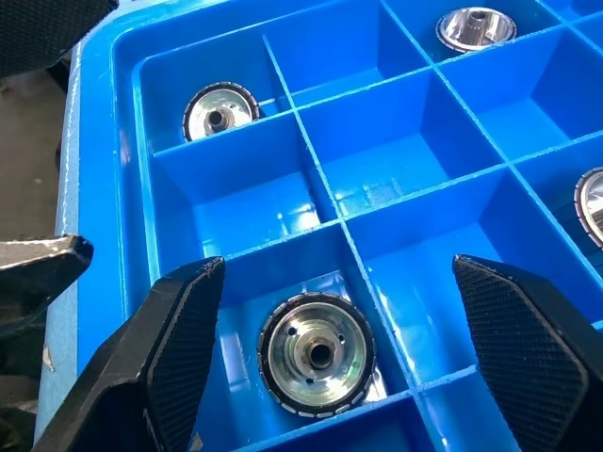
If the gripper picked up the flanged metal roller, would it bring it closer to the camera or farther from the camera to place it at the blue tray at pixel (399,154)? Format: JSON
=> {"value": "farther"}
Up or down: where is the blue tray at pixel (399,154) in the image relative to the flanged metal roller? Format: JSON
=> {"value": "up"}
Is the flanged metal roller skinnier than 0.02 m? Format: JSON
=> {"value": false}
